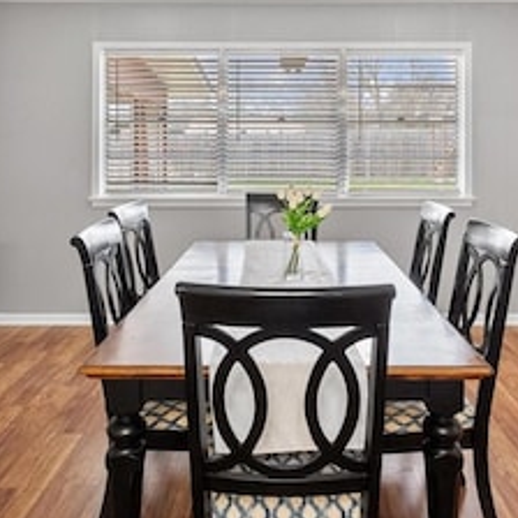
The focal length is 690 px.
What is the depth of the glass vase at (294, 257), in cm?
285.4
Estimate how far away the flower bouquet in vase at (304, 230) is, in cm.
288.4
